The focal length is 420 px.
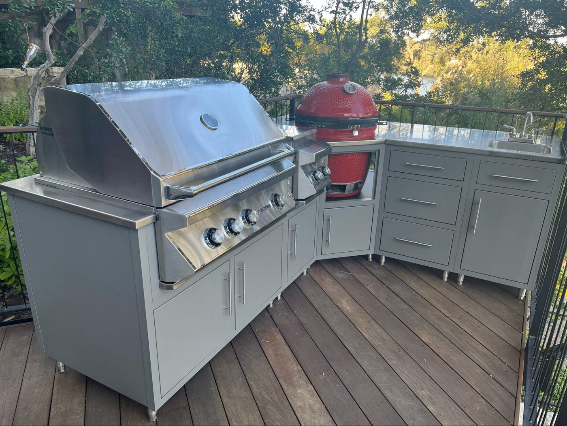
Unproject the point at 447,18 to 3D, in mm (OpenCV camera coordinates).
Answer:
(3081, -3640, 7938)

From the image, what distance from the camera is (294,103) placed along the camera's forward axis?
373 cm

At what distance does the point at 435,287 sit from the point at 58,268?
7.98 feet

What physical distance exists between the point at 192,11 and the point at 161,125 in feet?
19.8

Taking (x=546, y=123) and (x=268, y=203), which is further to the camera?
(x=546, y=123)

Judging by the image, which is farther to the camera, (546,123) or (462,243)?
(546,123)

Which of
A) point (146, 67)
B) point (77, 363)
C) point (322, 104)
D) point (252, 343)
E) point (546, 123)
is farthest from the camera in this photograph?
point (546, 123)

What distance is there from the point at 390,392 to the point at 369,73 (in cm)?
757

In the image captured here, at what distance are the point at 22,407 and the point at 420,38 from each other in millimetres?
8588

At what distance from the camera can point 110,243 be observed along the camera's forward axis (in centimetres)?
162

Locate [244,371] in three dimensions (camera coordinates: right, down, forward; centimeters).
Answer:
(-20, 83, 221)

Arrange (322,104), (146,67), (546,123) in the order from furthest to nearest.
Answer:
(546,123)
(146,67)
(322,104)

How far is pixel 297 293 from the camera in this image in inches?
115

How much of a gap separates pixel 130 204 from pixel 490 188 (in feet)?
7.53

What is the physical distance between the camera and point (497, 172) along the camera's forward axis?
2762mm

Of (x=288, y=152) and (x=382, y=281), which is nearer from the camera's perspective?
(x=288, y=152)

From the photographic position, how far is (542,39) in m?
7.43

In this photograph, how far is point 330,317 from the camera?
2.69 meters

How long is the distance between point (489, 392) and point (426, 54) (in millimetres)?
7643

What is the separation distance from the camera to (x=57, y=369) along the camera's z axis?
2.17 m

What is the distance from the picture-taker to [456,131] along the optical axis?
332 cm

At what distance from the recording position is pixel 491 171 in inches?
109

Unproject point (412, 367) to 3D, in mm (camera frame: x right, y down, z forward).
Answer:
(691, 829, 2273)
